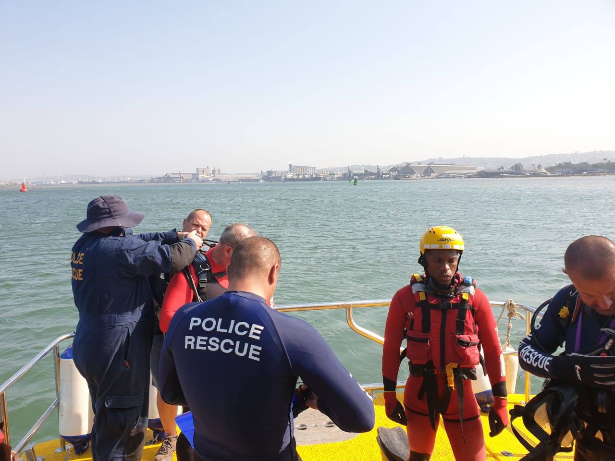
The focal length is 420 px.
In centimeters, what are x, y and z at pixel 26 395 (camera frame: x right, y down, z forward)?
(-477, 280, 714)

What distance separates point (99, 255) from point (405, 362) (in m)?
6.55

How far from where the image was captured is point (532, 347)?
2330 millimetres

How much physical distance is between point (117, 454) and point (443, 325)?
7.49 feet

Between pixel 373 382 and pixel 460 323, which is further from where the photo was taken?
pixel 373 382

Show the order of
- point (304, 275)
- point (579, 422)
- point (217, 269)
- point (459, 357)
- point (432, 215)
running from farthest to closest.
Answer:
point (432, 215) → point (304, 275) → point (217, 269) → point (459, 357) → point (579, 422)

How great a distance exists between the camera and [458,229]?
27.8 metres

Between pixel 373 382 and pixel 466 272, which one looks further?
pixel 466 272

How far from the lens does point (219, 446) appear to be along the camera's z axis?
1600mm

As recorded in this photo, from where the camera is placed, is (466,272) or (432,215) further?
(432,215)

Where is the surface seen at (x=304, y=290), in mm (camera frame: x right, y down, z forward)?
(-99, 1910, 13344)

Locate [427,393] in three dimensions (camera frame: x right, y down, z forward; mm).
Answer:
(748, 1014, 2619)

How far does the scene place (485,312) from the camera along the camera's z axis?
2678mm

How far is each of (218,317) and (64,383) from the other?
265 cm

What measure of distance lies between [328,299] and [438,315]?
394 inches

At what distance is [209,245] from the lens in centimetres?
360

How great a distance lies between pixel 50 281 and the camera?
47.0 ft

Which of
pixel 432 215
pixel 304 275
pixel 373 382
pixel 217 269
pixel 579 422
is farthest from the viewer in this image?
pixel 432 215

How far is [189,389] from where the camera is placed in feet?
5.26

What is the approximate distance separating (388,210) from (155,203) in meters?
33.1

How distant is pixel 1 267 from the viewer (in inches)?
647

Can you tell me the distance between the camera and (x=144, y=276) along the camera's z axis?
3055 millimetres

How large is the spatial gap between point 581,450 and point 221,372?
6.33 ft
